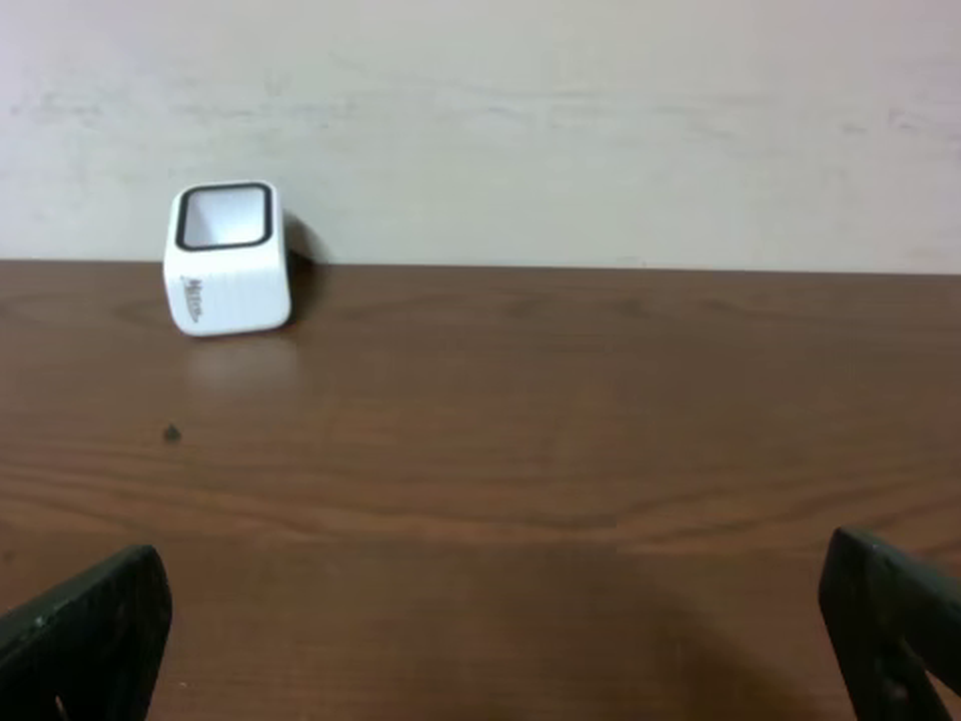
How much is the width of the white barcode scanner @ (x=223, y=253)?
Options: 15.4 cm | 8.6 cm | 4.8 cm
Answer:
8.6 cm
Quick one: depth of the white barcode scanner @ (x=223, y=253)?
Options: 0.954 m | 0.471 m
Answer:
0.471 m
